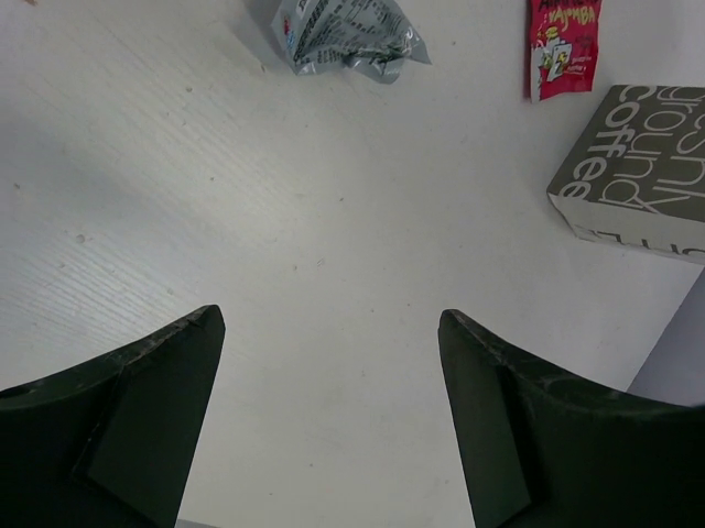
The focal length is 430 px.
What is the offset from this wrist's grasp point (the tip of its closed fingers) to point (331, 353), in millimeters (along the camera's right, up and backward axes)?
(-5, -48, -180)

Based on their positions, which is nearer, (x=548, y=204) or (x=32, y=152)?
(x=32, y=152)

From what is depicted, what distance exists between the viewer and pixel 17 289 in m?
0.207

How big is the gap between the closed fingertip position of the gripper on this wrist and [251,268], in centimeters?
13.5

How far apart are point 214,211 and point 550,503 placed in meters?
0.220

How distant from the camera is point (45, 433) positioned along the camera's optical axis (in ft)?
0.210

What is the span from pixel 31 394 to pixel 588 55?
1.468 ft

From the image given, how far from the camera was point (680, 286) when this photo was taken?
0.702 meters

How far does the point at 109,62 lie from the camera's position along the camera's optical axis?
20.0cm

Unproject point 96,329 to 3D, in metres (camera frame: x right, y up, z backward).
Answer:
(-0.135, -0.033, -0.233)

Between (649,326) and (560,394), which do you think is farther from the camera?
(649,326)

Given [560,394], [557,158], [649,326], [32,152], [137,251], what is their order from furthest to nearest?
1. [649,326]
2. [557,158]
3. [137,251]
4. [32,152]
5. [560,394]

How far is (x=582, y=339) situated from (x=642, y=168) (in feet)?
0.866

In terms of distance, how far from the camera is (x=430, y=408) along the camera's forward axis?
0.422m

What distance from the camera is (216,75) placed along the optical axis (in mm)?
227

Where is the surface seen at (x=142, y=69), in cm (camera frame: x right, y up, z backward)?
(-9.8, 9.6, -20.8)

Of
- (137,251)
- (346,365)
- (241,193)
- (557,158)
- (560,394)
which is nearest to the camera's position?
(560,394)

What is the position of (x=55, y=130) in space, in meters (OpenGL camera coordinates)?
(-0.133, 0.064, -0.197)

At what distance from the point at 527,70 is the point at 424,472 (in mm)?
395

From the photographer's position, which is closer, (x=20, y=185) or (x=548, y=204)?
(x=20, y=185)

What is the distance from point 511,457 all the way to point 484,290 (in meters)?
0.343

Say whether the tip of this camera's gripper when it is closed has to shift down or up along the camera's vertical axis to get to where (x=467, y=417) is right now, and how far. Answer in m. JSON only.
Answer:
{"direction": "down", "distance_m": 0.023}

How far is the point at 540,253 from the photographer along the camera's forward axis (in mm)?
445

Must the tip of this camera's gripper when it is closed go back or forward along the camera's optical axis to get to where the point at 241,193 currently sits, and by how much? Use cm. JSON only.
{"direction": "forward", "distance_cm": 10.5}

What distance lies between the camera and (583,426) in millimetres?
58

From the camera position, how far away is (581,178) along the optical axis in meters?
0.407

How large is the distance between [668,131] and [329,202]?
0.312m
